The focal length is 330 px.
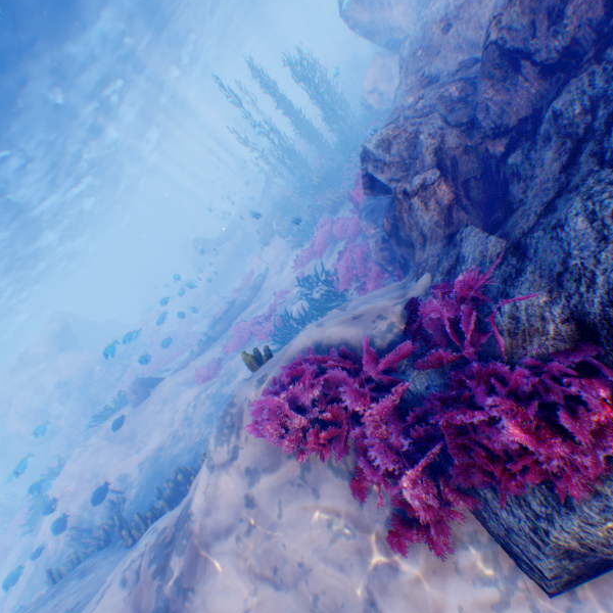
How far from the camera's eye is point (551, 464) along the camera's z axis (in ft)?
7.26

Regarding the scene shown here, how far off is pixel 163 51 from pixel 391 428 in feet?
93.2

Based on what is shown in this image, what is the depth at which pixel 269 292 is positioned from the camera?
709 inches

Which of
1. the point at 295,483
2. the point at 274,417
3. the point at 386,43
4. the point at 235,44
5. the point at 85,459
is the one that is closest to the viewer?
the point at 274,417

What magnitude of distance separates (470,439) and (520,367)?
2.59ft

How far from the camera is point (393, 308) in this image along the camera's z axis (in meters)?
4.64

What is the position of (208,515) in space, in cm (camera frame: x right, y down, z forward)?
(-136, 291, 450)

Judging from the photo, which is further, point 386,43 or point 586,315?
point 386,43

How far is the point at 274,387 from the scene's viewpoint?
4.22 metres

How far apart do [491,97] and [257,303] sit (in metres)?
14.6

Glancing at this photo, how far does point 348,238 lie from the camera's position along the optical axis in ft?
42.3

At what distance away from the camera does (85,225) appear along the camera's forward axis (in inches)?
1435

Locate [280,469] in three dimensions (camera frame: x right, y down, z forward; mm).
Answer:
(-342, 2160, 4279)

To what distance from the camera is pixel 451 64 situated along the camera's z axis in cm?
675

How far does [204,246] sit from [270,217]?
968cm

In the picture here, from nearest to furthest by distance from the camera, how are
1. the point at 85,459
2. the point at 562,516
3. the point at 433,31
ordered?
the point at 562,516 < the point at 433,31 < the point at 85,459

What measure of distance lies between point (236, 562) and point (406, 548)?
2.16 m

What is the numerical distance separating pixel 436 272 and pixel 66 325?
36.1 meters

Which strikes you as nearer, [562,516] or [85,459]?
[562,516]

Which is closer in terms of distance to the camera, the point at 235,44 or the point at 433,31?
the point at 433,31

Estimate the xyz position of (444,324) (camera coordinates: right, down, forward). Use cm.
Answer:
(145, 19, 340)

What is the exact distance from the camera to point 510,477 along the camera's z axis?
8.81 feet

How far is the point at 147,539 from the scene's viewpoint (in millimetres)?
5368
